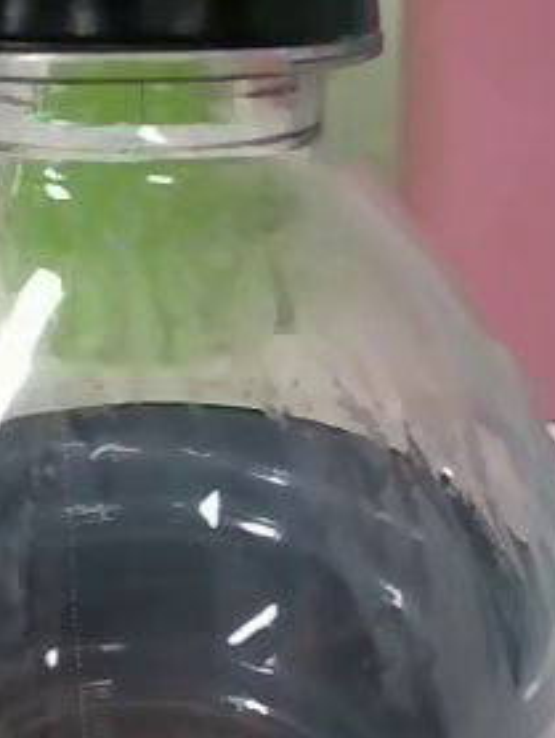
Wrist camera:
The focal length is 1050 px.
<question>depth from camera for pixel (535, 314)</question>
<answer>Its depth is about 38.2 centimetres.</answer>
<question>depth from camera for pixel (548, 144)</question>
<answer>Its depth is about 35.5 centimetres.</answer>
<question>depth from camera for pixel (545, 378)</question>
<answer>Its depth is about 39.1 centimetres.</answer>
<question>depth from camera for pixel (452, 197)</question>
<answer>Its depth is about 38.5 centimetres.</answer>
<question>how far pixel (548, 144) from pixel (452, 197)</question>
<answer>Around 4.1 centimetres, point to point.</answer>
